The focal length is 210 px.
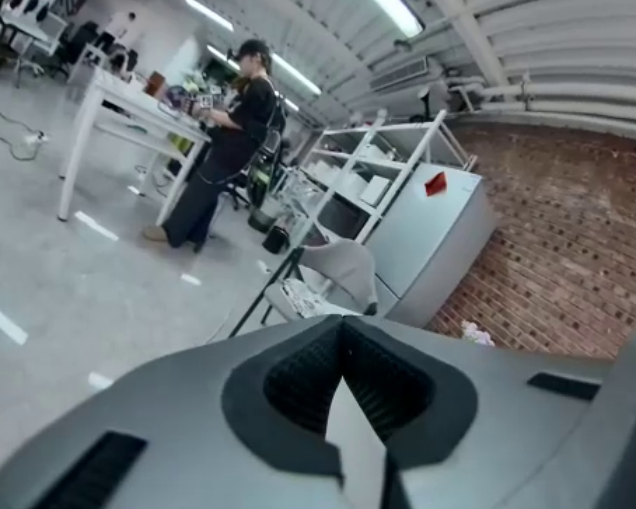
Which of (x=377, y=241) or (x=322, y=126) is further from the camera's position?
(x=322, y=126)

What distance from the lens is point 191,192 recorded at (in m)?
1.31

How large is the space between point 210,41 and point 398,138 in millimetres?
5941

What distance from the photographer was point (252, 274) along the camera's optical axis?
185.4 cm

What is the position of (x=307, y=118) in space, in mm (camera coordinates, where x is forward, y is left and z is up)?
(4506, 317, 3301)

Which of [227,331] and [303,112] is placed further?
[303,112]

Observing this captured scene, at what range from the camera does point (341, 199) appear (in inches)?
93.10

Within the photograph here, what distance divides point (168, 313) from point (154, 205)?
114.7 cm

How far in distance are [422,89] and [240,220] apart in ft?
9.06

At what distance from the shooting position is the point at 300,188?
3.10m

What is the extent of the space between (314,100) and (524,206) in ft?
15.68

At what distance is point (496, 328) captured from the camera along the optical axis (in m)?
1.12

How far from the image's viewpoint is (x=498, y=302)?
1168 mm

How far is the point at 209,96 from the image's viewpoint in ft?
3.17

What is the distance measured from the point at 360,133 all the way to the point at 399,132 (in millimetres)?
825

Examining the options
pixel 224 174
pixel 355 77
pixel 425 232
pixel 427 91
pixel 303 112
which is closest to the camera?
pixel 425 232

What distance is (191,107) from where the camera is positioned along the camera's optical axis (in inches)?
38.51

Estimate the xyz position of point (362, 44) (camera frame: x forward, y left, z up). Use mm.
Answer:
(1983, -557, 2859)

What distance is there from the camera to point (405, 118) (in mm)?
2377

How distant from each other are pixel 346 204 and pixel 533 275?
73.93 inches

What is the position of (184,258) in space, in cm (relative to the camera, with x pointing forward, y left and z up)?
(142.5, 95.7, -5.9)

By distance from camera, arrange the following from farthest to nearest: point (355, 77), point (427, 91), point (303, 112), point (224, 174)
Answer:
1. point (303, 112)
2. point (355, 77)
3. point (427, 91)
4. point (224, 174)

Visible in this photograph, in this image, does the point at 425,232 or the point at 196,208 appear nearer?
the point at 425,232
